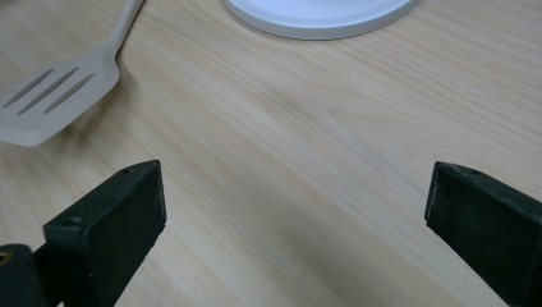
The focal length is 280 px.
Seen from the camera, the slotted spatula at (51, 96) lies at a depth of 19.4 centimetres.
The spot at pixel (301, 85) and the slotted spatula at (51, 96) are 17.9 centimetres apart.
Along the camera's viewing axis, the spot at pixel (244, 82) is 22.0 centimetres out.
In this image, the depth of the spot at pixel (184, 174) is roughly 19.5 centimetres.
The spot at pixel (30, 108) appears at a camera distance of 19.1 centimetres.
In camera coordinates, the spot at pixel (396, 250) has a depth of 16.2 centimetres.
